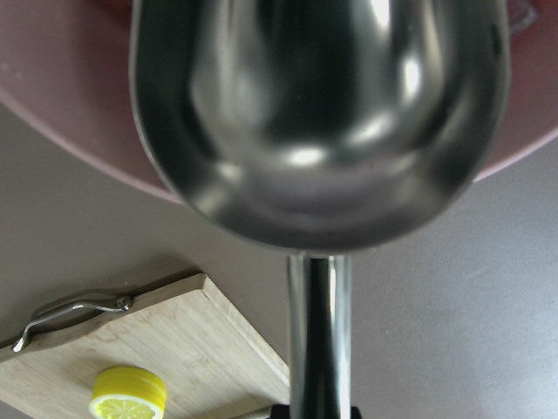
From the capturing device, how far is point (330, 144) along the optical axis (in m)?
0.097

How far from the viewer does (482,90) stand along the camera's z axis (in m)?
0.101

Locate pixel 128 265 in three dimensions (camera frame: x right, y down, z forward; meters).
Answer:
(-0.105, 0.040, 0.281)

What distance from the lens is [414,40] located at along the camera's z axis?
0.094 metres

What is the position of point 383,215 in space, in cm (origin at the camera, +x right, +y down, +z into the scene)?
(2.6, 0.2, 10.3)

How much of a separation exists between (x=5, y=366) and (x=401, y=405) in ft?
1.171

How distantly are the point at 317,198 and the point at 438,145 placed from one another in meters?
0.034

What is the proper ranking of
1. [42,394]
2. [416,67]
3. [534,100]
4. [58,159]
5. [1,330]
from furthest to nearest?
1. [42,394]
2. [1,330]
3. [58,159]
4. [534,100]
5. [416,67]

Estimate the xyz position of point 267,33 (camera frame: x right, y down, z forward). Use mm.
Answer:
(-3, -39, 90)

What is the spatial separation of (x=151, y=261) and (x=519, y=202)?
0.799 ft

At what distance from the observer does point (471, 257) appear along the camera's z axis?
0.281 metres

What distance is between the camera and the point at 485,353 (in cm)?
35.0

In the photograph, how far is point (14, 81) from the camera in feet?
0.356

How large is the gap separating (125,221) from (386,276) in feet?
0.599

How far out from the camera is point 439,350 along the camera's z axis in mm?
346

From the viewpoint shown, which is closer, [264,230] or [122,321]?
[264,230]

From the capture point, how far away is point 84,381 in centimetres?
33.6

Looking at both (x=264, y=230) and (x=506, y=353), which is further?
(x=506, y=353)

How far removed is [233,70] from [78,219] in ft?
0.668

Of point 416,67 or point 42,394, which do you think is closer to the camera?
point 416,67

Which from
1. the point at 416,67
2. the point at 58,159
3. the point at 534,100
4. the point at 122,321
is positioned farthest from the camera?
the point at 122,321

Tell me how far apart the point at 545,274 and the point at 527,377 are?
0.468 ft

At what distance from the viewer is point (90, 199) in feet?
0.809
